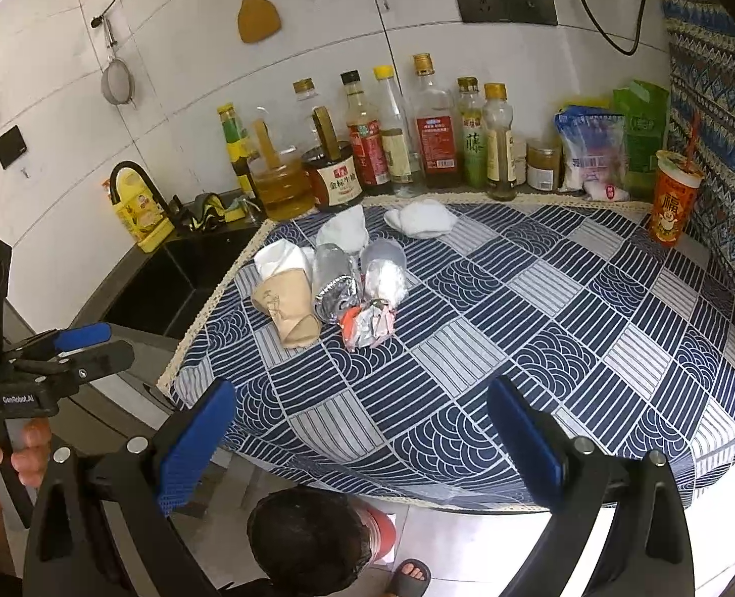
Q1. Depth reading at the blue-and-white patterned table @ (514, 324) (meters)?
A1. The camera is 0.314 meters from the blue-and-white patterned table @ (514, 324).

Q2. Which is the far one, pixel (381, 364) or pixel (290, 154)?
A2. Pixel (290, 154) is the more distant one.

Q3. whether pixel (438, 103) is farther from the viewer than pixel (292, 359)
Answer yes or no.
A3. yes

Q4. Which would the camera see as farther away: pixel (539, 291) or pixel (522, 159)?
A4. That would be pixel (522, 159).

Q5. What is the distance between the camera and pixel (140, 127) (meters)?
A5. Somewhere near 0.618 meters.

